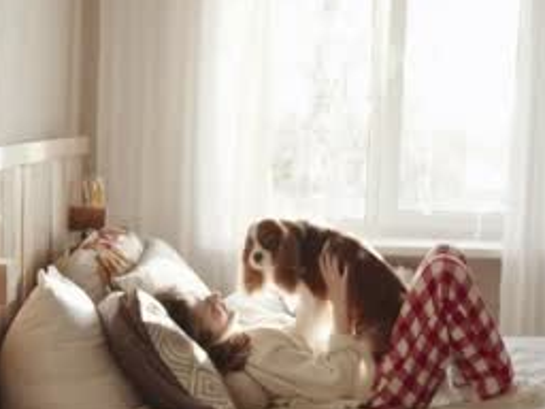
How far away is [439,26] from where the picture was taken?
420 cm

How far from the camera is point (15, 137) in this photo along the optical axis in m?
3.07

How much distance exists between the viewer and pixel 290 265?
2.68m

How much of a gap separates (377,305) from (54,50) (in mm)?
1556

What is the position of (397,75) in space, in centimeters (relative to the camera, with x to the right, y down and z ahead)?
(44, -45, 417)

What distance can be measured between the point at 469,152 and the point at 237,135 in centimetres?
85

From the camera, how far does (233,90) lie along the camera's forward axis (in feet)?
13.3

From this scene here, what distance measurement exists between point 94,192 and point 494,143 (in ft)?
4.80

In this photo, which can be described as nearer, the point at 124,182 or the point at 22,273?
the point at 22,273

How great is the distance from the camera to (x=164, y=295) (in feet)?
8.65

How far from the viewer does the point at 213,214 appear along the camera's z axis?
160 inches

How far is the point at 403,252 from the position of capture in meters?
4.19

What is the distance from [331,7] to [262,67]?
1.06 ft

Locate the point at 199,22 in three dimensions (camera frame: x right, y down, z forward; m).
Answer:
(-0.24, -0.60, 4.03)

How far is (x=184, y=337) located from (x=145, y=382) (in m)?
0.12

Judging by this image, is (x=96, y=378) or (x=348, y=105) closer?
(x=96, y=378)

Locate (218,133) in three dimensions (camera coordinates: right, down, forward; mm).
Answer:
(-181, -240, 4068)

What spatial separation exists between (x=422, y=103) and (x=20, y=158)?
1.85m

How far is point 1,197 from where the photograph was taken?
8.37 ft

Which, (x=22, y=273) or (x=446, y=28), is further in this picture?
(x=446, y=28)

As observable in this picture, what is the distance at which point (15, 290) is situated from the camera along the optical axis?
2613 mm
